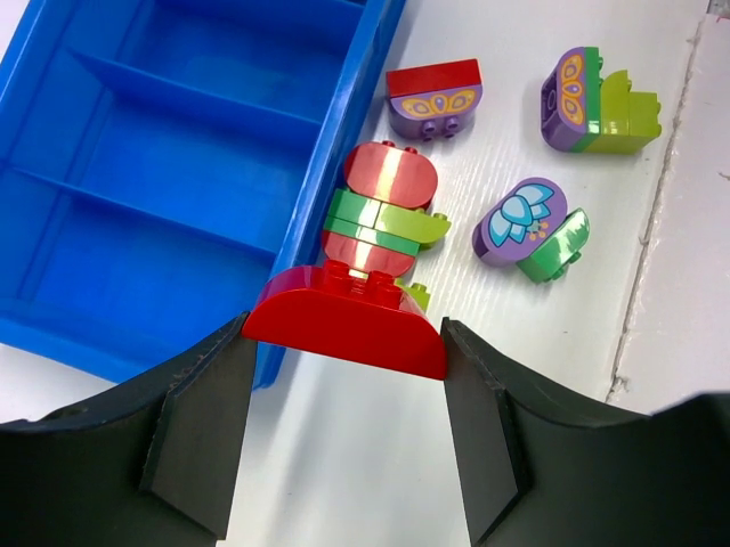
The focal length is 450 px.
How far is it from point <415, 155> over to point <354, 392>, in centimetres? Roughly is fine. 17 cm
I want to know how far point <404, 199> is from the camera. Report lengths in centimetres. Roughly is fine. 29 cm
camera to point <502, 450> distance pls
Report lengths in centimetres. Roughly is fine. 8 cm
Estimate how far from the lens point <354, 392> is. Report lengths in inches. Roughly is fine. 12 in
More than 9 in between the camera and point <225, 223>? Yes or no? yes
